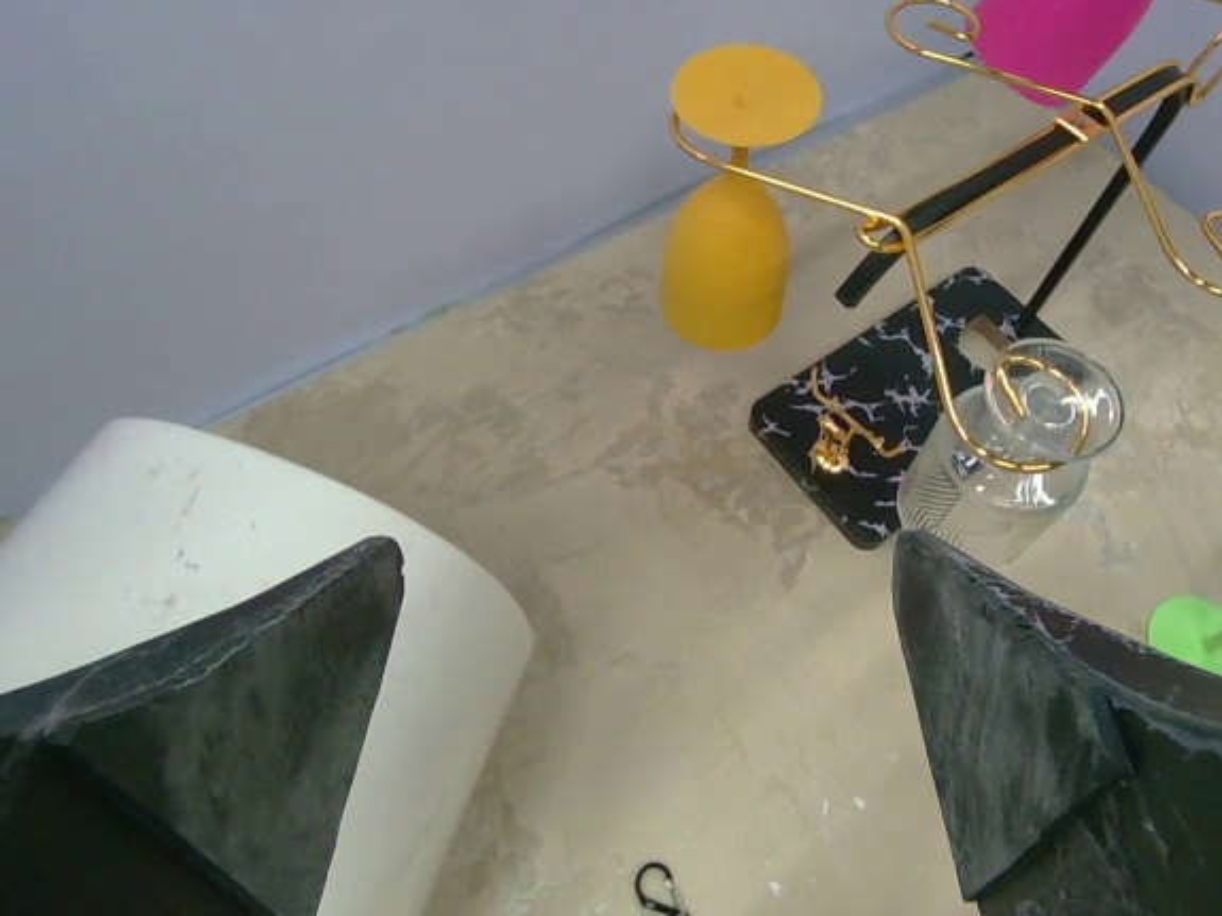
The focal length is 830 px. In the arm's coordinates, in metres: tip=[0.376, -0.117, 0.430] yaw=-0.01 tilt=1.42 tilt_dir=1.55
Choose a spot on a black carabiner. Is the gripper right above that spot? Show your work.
Black carabiner: at (668, 883)
Going straight down, the gripper lands at: (632, 836)
Offset right in the image ≈ 0.021 m
Offset up in the image ≈ -0.025 m
Image right, in the arm's axes = (cos(yaw), sin(yaw)) = (cos(-0.01), sin(-0.01)) = (1.000, -0.010)
Image up, in the arm's axes = (-sin(yaw), cos(yaw)) = (0.010, 1.000)
Move = offset right × image right + offset up × image up = 0.021 × (1.000, -0.010) + (-0.025) × (0.010, 1.000) = (0.021, -0.025) m
Target = tip + move = (0.376, -0.117) + (0.021, -0.025) = (0.397, -0.142) m
Length of the move = √(0.021² + (-0.025)²) = 0.033 m
Lined up (within 0.02 m)? 0.033 ≥ 0.02, so no
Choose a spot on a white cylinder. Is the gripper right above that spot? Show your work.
White cylinder: at (166, 523)
Going straight down, the gripper lands at: (632, 836)
Offset right in the image ≈ -0.180 m
Offset up in the image ≈ 0.076 m
Image right, in the arm's axes = (cos(yaw), sin(yaw)) = (cos(-0.01), sin(-0.01)) = (1.000, -0.010)
Image up, in the arm's axes = (-sin(yaw), cos(yaw)) = (0.010, 1.000)
Move = offset right × image right + offset up × image up = -0.180 × (1.000, -0.010) + 0.076 × (0.010, 1.000) = (-0.179, 0.078) m
Target = tip + move = (0.376, -0.117) + (-0.179, 0.078) = (0.197, -0.039) m
Length of the move = √((-0.179)² + 0.078²) = 0.195 m
Lined up (within 0.02 m)? 0.195 ≥ 0.02, so no
